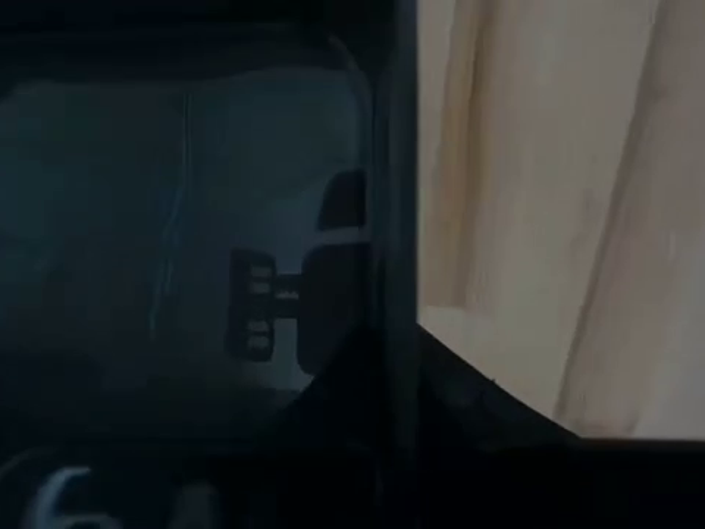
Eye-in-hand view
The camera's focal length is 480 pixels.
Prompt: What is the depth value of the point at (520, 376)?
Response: 29.0 cm.

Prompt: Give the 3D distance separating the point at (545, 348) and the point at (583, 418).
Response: 5.1 cm.

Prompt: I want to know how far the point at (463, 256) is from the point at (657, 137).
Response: 11.3 cm.

